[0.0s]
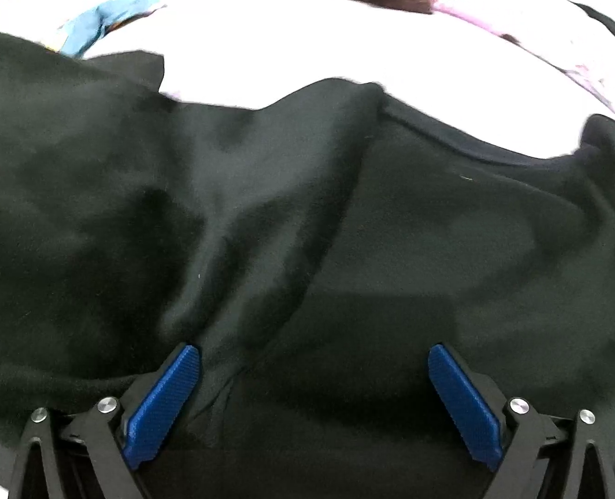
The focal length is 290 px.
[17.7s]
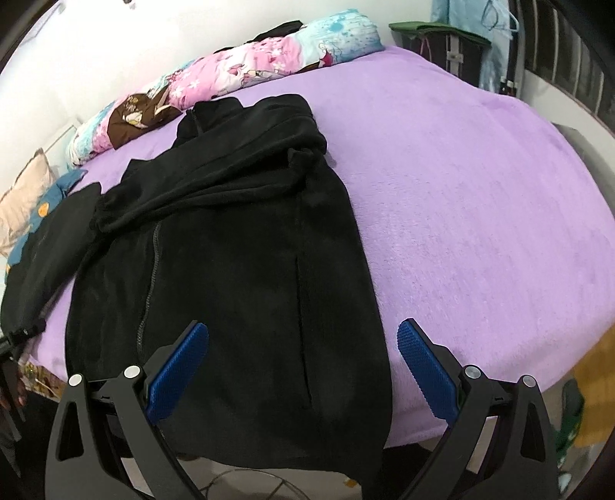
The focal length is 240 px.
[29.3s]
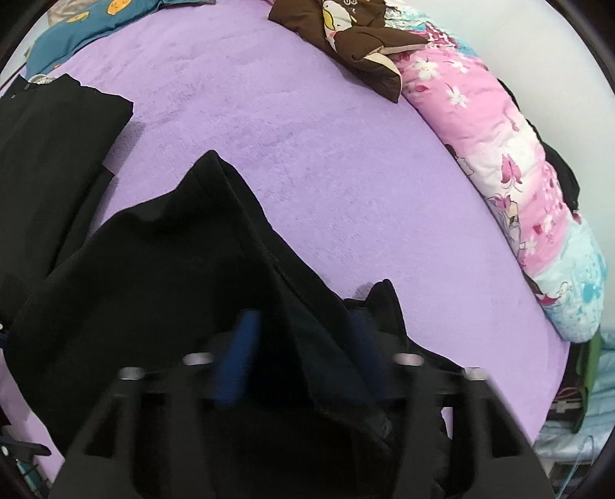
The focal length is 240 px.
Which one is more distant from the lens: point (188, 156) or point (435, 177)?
point (435, 177)
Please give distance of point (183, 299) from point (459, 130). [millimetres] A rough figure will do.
541 millimetres
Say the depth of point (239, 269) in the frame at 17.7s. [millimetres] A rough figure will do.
234 millimetres
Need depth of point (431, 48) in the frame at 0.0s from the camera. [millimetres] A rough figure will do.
254 millimetres
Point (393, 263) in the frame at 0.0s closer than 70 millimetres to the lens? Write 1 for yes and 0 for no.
0
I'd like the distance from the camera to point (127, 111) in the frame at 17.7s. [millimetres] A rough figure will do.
712 millimetres
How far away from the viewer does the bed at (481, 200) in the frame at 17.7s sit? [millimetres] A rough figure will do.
213 millimetres
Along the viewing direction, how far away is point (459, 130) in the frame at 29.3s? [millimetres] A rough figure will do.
355 millimetres
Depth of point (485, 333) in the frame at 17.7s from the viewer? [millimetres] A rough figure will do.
148 millimetres
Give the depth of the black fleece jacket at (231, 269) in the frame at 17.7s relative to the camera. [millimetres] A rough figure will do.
237 millimetres
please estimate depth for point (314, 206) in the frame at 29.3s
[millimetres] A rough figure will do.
269 millimetres
